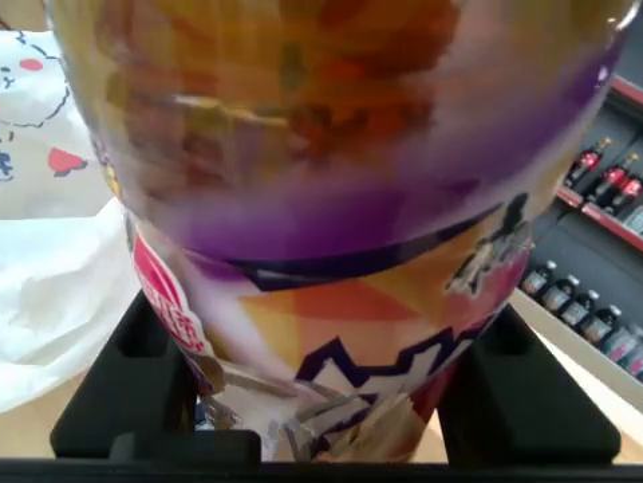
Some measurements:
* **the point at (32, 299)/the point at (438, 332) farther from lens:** point at (32, 299)
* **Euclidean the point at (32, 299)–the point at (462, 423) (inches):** 6.4
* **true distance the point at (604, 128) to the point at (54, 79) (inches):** 112.8
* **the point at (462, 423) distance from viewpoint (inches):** 3.4
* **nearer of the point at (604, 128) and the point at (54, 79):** point at (54, 79)
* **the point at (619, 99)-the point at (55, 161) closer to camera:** point at (55, 161)
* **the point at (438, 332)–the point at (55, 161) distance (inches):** 15.1
